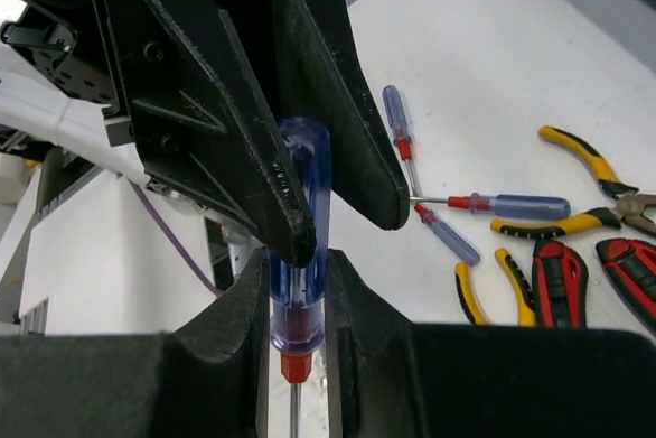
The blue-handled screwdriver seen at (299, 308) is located 1.7 cm from the end effector's fingertips.
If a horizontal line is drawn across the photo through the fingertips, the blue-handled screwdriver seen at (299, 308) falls below it.
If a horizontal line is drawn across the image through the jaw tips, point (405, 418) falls below it.
